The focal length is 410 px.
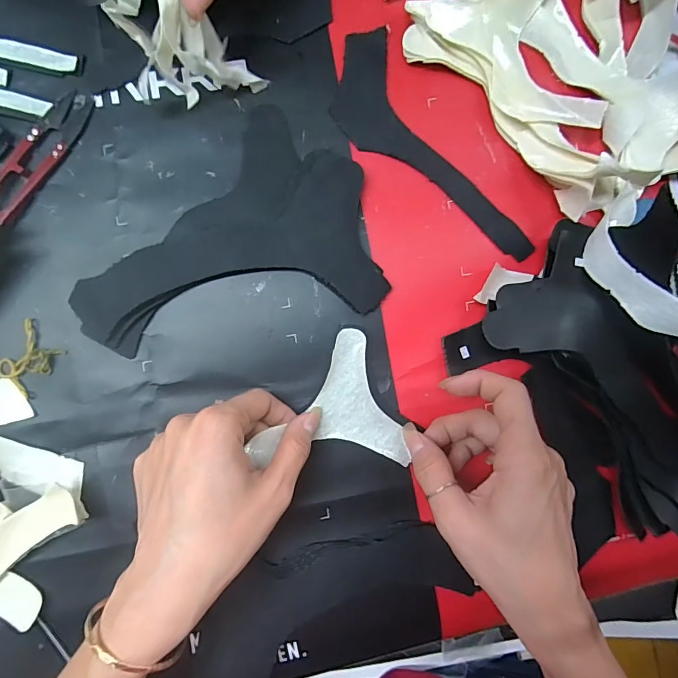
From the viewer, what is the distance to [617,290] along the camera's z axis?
0.250 m

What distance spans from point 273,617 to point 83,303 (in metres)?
0.230

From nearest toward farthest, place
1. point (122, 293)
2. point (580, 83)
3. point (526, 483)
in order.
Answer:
point (526, 483), point (122, 293), point (580, 83)

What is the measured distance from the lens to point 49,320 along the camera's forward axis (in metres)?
0.265

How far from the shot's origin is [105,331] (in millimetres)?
259

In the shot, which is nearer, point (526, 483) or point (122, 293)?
point (526, 483)

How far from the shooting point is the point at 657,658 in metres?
1.075

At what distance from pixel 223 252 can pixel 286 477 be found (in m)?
0.144

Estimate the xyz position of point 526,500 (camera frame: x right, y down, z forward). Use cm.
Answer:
(9.4, 8.1, 20.7)

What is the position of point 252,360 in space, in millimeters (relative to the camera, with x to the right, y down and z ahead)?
(-57, 14, 273)

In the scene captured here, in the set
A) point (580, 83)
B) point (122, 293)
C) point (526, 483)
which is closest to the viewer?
point (526, 483)

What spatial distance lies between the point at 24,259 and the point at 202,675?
28.4 cm

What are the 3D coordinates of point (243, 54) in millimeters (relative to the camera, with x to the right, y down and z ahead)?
(-63, -188, 274)

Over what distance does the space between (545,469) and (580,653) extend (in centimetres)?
8.7

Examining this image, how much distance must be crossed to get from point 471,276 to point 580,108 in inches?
5.17

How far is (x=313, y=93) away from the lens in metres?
0.280

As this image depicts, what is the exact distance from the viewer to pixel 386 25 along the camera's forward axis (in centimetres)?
28.1

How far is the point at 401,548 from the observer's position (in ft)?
0.865

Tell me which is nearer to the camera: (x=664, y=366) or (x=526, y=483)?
(x=526, y=483)

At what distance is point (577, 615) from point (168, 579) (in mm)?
198

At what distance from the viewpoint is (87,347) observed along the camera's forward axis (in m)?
0.264

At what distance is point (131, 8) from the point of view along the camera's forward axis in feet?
0.720
